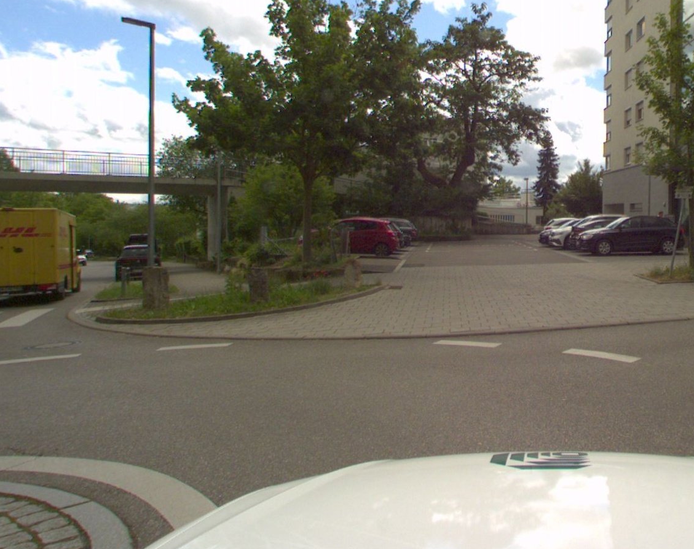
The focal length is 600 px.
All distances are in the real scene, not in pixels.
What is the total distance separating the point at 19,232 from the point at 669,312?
679 inches

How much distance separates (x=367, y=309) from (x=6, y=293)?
11686 millimetres

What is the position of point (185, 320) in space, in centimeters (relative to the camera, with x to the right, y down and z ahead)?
(-277, 81, 1269)

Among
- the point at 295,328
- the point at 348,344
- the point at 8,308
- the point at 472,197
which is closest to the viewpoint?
the point at 348,344

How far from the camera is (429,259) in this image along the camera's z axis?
73.6 feet

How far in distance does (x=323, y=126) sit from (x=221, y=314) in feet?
21.0

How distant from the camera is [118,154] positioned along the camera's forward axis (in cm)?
3740

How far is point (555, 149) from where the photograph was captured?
66.3 meters

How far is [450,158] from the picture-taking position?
155ft

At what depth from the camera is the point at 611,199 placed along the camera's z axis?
42269 mm

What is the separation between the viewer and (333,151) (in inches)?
680

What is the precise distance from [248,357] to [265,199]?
21.4 meters

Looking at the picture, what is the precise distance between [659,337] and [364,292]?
7.60 metres

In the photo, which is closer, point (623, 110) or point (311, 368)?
point (311, 368)

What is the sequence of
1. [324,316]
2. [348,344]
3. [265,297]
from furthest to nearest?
[265,297] > [324,316] > [348,344]

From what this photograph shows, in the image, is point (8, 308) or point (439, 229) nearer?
point (8, 308)

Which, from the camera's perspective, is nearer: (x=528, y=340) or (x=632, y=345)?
(x=632, y=345)

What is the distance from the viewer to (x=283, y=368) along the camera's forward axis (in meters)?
7.65

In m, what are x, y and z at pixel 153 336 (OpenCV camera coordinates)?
(-2.97, 0.97, 11.51)

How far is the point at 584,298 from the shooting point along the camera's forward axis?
10811 millimetres

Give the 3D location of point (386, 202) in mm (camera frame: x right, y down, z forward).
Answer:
(2821, -4693, 40094)

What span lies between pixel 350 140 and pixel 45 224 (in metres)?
8.40

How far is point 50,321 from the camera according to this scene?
15.3 m
